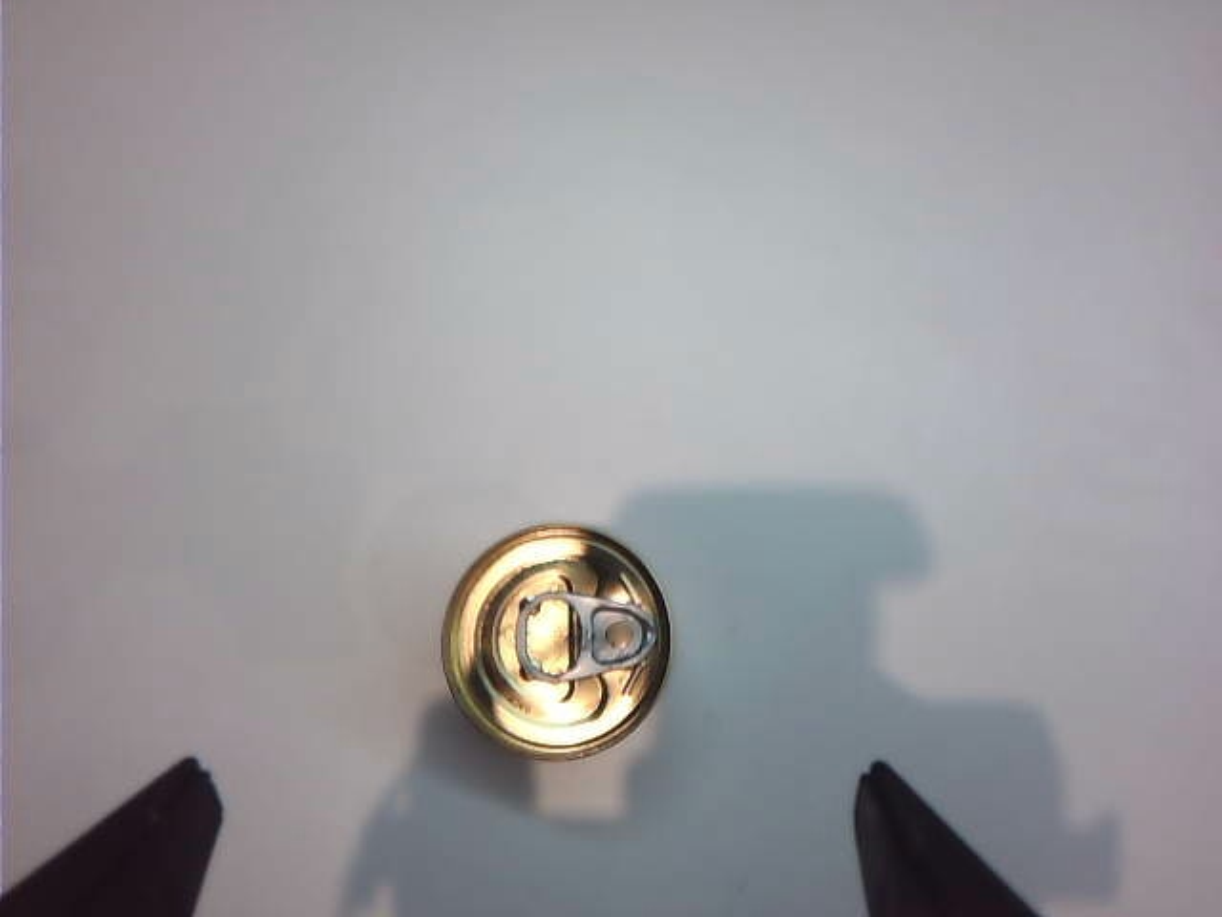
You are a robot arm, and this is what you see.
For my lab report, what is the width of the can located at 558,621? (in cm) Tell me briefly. The true width of the can located at 558,621 is 5.4 centimetres.
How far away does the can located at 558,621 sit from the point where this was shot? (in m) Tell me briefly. Measured from the camera, the can located at 558,621 is 0.208 metres away.
